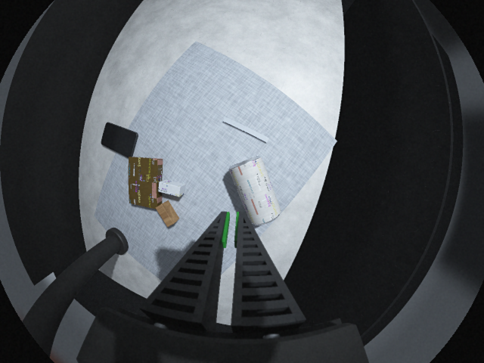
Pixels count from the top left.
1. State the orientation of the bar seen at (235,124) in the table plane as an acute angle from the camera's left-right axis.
27 degrees
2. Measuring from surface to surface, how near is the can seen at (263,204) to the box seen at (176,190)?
10.7 centimeters
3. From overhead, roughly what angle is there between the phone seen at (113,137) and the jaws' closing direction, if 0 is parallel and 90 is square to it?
23 degrees
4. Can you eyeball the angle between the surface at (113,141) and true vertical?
90 degrees
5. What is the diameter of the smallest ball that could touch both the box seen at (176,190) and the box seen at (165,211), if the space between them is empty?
2.6 centimeters
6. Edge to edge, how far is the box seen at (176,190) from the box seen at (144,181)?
0.8 centimeters
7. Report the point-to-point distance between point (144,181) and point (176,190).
9.3 centimeters
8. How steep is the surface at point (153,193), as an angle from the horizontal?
2 degrees
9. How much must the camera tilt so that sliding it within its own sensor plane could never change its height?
9 degrees
